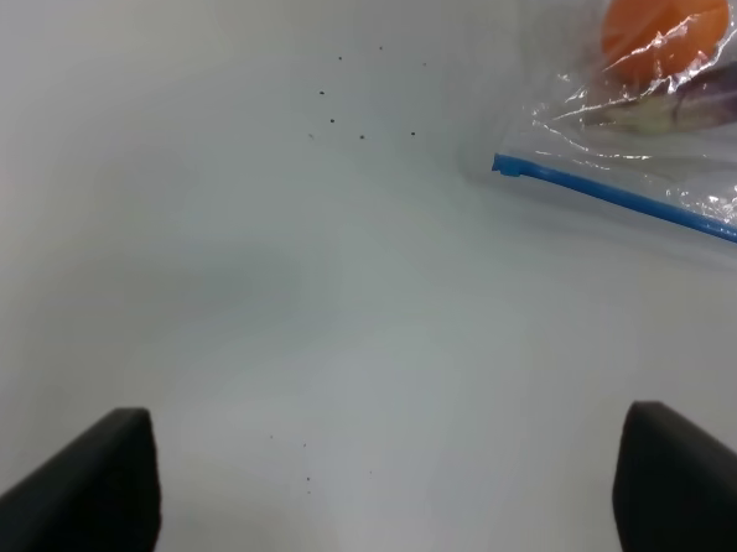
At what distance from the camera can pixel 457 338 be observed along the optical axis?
43.2 centimetres

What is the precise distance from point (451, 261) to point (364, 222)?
57mm

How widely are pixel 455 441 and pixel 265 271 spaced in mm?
143

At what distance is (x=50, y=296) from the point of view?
423mm

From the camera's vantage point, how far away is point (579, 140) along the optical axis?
19.19 inches

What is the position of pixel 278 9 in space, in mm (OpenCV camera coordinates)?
(-59, -174, 490)

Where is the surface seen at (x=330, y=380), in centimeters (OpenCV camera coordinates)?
(-2.1, 5.8, 42.0)

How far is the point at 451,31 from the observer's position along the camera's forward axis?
49.7cm

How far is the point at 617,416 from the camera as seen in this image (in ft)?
1.401

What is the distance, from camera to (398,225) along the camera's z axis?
45.2cm

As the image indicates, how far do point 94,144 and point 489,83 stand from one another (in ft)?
0.820

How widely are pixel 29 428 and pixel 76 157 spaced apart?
6.24 inches

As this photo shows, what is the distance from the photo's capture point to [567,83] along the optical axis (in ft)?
1.636

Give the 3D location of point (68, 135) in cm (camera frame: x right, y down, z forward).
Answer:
(-18.0, -8.4, 45.2)

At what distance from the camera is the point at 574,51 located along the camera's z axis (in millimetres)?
501

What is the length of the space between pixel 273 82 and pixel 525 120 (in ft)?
0.534

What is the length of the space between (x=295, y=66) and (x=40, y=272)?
19.9 centimetres

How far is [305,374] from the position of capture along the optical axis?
42.0 cm
